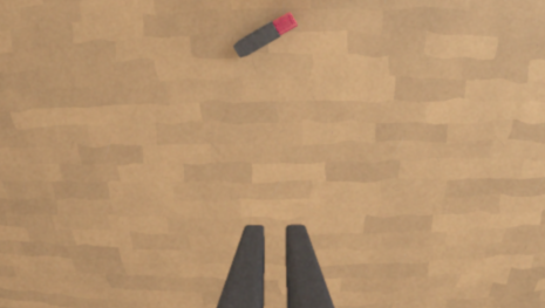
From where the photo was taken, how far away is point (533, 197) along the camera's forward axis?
1.286 ft

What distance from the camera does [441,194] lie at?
0.394 m

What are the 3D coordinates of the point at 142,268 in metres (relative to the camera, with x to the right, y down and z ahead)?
(-0.134, 0.118, 0.445)

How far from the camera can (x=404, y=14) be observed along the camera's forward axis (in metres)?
0.329

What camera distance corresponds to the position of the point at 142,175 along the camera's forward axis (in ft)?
1.305

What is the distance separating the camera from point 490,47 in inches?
13.20

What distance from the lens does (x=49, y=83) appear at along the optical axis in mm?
364

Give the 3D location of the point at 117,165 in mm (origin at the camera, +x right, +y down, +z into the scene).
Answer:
(-140, 10, 395)

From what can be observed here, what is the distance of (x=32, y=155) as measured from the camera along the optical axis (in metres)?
0.395

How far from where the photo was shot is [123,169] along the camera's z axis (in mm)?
396

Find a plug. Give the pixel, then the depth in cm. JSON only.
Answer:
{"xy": [264, 35], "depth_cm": 32.9}
